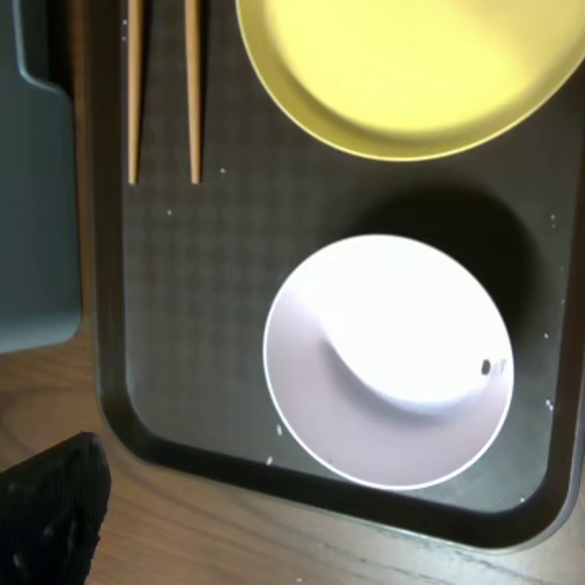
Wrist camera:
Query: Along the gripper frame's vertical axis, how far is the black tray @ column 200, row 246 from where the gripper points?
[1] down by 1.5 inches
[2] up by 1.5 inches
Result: 1
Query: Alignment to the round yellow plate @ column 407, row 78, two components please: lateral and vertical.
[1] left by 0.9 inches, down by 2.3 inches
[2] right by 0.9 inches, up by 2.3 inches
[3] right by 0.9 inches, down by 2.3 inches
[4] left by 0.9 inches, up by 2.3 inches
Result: 2
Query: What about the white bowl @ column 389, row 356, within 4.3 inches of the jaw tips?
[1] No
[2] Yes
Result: 1
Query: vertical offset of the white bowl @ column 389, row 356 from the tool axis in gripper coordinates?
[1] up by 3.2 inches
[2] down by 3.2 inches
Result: 2
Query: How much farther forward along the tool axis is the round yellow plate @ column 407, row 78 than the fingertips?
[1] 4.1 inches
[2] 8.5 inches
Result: 2
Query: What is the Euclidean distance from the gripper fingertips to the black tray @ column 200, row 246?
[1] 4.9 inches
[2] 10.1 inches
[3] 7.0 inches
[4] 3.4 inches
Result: 2
